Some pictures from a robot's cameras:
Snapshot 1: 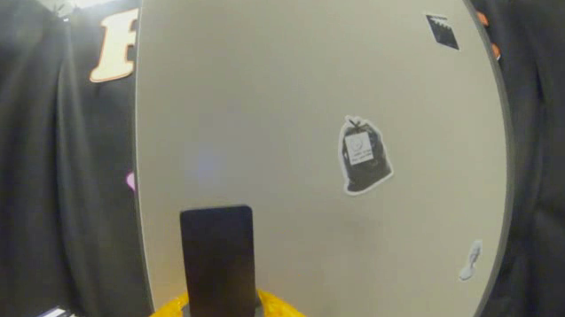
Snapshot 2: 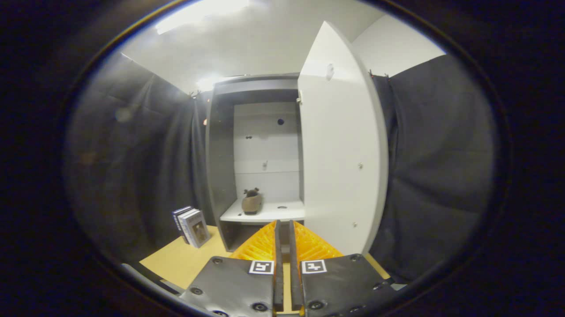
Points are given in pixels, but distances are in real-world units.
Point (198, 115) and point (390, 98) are 46 inches apart.
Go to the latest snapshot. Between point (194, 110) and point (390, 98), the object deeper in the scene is point (194, 110).
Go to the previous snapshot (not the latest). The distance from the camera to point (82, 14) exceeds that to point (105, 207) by 5 inches.
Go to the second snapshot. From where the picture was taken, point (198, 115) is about 33 inches away.
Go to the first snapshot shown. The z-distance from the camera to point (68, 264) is 19 inches.
